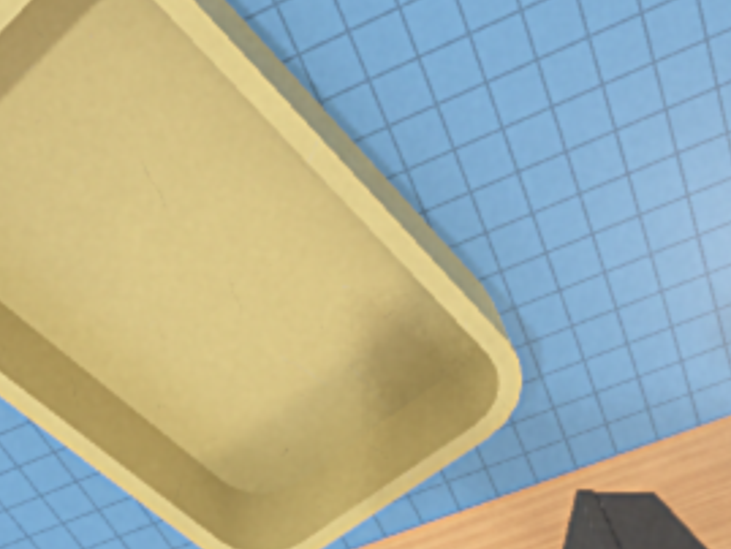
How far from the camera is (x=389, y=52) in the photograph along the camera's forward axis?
0.271 m

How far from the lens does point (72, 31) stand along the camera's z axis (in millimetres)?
255

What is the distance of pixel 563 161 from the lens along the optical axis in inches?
11.53

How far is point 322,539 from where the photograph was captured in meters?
0.310

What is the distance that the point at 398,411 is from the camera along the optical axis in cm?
32.6

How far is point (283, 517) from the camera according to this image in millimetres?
325

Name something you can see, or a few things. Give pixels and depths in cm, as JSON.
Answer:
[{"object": "tray", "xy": [169, 254], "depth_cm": 28.9}]
